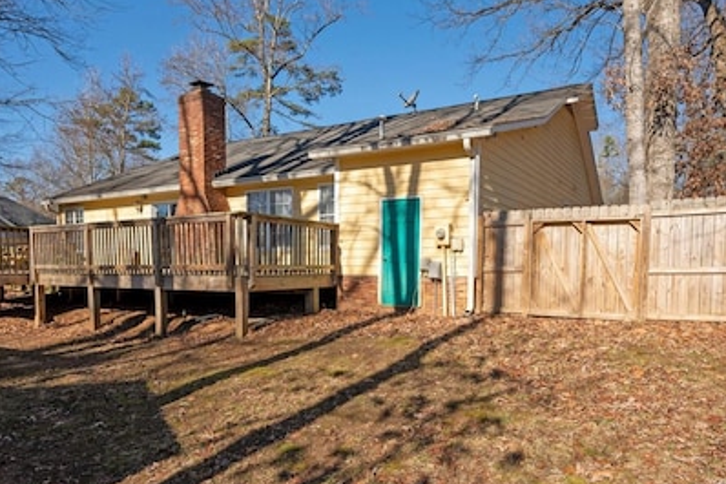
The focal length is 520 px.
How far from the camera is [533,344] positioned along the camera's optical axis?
7.66m

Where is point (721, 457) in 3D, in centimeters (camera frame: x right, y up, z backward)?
(264, -158, -429)

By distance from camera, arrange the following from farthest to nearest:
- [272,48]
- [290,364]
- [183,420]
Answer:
[272,48] → [290,364] → [183,420]

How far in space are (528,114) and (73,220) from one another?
49.6 feet

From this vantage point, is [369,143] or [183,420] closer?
[183,420]

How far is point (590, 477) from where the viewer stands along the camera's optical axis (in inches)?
160

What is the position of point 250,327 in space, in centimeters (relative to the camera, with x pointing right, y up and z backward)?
(-208, -153, -950)

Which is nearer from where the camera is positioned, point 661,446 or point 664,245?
point 661,446

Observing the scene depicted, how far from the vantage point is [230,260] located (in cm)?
867

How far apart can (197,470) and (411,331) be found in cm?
488

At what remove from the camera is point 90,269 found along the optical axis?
10.2 metres

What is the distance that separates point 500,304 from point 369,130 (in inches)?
247

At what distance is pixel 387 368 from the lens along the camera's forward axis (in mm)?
6792

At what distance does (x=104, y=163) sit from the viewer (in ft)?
105

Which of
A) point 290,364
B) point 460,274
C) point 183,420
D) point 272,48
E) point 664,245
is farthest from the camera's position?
point 272,48

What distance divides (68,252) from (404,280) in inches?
281

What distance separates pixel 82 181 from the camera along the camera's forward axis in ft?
106

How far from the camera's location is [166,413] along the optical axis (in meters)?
5.60

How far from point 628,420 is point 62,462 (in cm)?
499

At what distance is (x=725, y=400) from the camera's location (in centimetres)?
537

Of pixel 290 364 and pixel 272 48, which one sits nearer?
pixel 290 364

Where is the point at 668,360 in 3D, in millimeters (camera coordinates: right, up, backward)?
(3564, -1362, -6639)

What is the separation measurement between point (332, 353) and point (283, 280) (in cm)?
235
